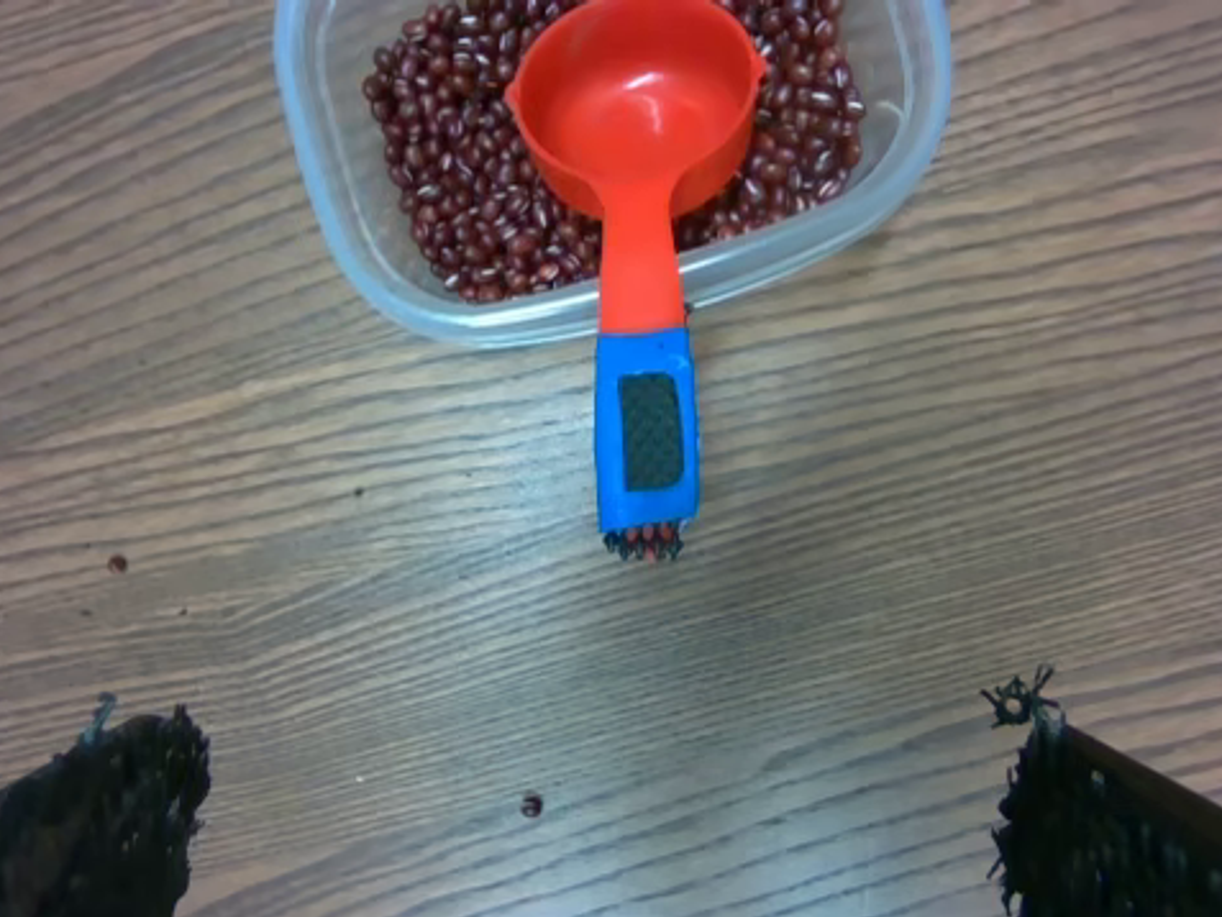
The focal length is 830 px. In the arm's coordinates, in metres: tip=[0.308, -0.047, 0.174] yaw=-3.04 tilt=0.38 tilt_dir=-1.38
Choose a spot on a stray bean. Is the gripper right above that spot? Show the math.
Stray bean: pixel (534, 805)
Where the gripper would land: (639, 535)
Gap right in the picture ≈ -0.035 m
Gap up in the picture ≈ -0.093 m
Picture right, in the arm's axes = (cos(yaw), sin(yaw)) = (cos(-3.04), sin(-3.04)) = (-0.995, -0.101)
Picture up, in the arm's axes = (-sin(yaw), cos(yaw)) = (0.101, -0.995)
Move = gap right × picture right + gap up × picture up = -0.035 × (-0.995, -0.101) + (-0.093) × (0.101, -0.995) = (0.025, 0.096) m
Target = tip + move = (0.308, -0.047) + (0.025, 0.096) = (0.333, 0.049) m
Length of the move = √(0.025² + 0.096²) = 0.099 m
Lined up (within 0.02 m)? 0.099 ≥ 0.02, so no
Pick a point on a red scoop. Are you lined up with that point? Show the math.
Red scoop: pixel (628, 119)
Where the gripper would land: (639, 535)
Gap right in the picture ≈ -0.003 m
Gap up in the picture ≈ 0.127 m
Picture right, in the arm's axes = (cos(yaw), sin(yaw)) = (cos(-3.04), sin(-3.04)) = (-0.995, -0.101)
Picture up, in the arm's axes = (-sin(yaw), cos(yaw)) = (0.101, -0.995)
Move = gap right × picture right + gap up × picture up = -0.003 × (-0.995, -0.101) + 0.127 × (0.101, -0.995) = (0.016, -0.126) m
Target = tip + move = (0.308, -0.047) + (0.016, -0.126) = (0.324, -0.173) m
Length of the move = √(0.016² + (-0.126)²) = 0.127 m
Lined up (within 0.02 m)? 0.127 ≥ 0.02, so no
